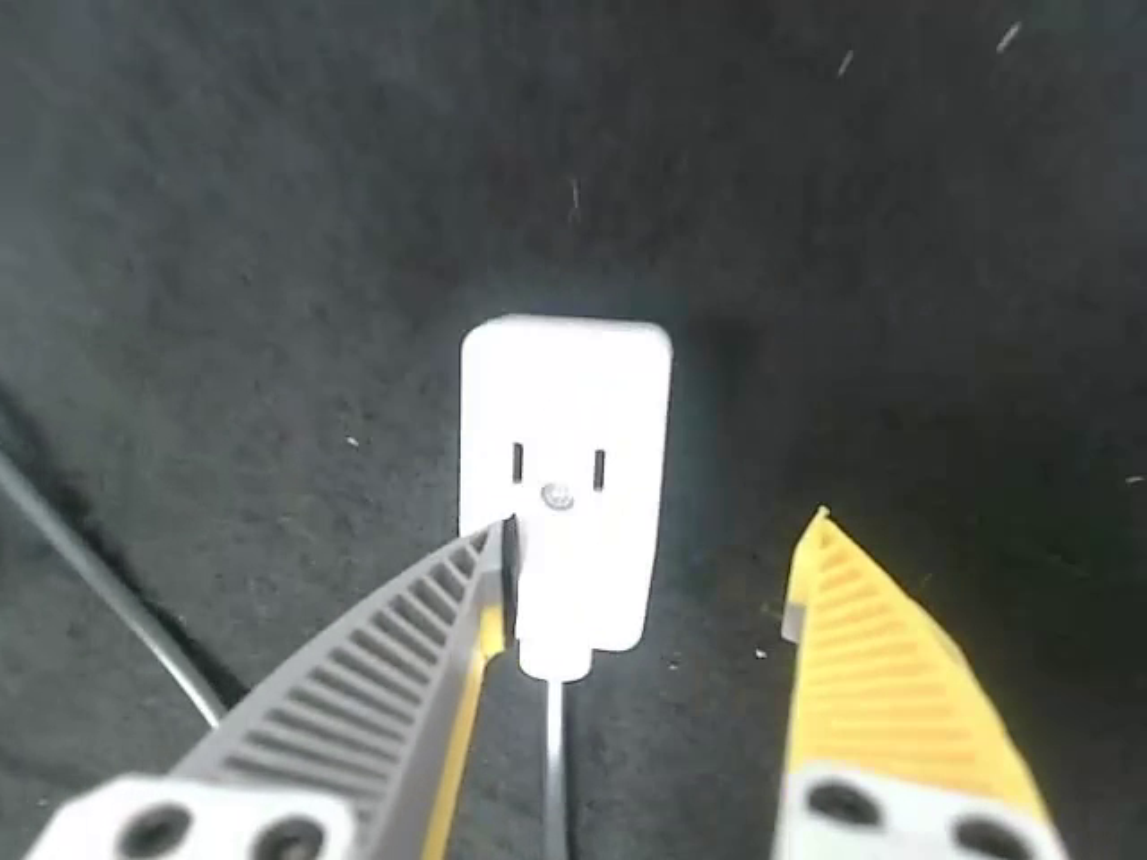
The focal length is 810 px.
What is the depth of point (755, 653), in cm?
14.2
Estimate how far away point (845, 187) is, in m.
0.126
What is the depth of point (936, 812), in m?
0.070
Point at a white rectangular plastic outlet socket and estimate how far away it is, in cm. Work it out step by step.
Position in the image: (565, 473)
Edges: (546, 680), (568, 319)
Size in the image = sqrt((568 - 546)^2 + (680 - 319)^2) = 362 px
Actual size: about 5.6 cm
Distance = focal length * actual size / size in the image = 810 * 5.6 / 362 = 12.5 cm
